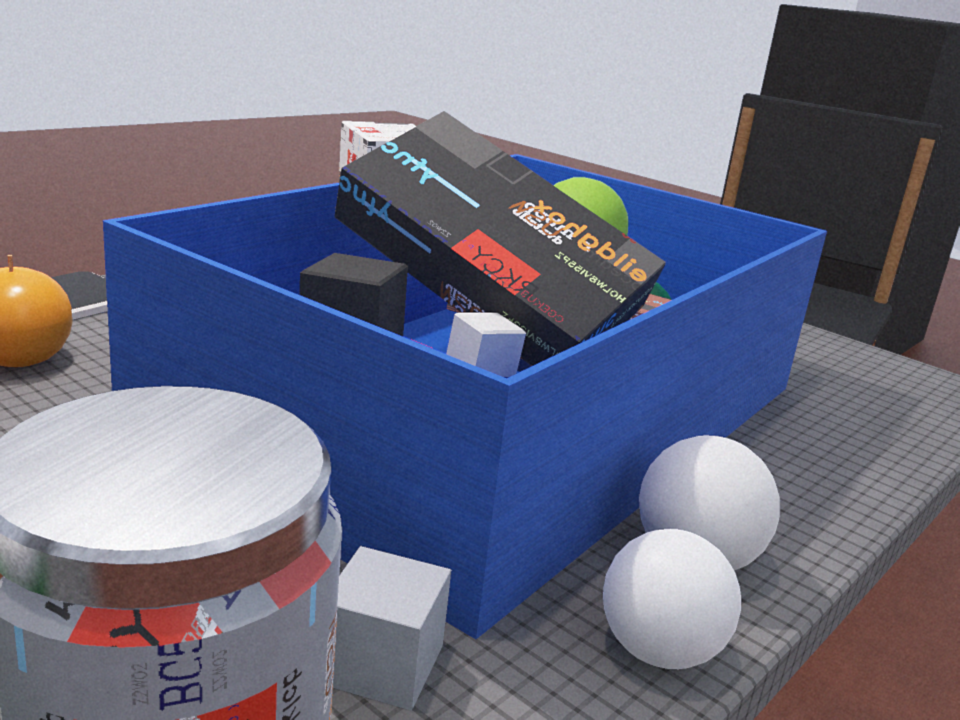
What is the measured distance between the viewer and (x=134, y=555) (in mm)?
189

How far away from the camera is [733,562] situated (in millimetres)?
435

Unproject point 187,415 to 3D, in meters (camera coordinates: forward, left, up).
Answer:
(0.243, 0.076, -0.014)

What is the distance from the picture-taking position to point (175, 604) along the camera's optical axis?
0.20m

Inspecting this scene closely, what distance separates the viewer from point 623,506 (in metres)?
0.49

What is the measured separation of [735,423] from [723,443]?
17.3cm

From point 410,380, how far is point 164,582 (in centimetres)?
19.8

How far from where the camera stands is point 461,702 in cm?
36.5

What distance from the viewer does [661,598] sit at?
0.37 meters

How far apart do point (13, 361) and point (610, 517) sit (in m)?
0.37

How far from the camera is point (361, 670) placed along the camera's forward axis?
35.7 cm

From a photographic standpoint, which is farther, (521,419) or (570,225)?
(570,225)

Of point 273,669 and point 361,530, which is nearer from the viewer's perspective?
point 273,669

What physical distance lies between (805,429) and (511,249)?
25.7 centimetres

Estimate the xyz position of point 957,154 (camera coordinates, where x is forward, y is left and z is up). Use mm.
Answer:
(2823, -1438, 619)

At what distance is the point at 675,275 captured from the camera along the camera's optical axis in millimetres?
713

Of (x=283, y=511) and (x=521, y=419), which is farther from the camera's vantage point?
(x=521, y=419)
